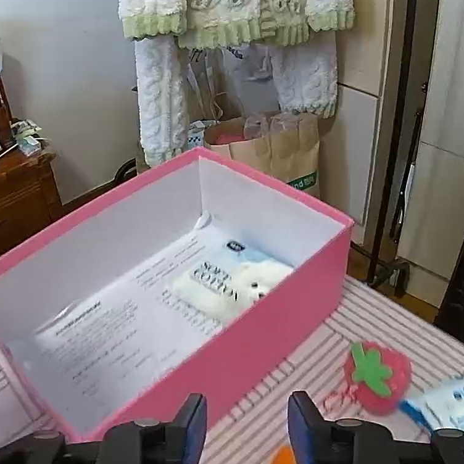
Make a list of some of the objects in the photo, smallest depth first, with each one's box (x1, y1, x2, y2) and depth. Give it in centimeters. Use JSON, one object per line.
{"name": "white cotton package", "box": [170, 239, 293, 324], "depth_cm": 44.4}
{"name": "brown paper bag", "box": [204, 114, 320, 198], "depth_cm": 115.4}

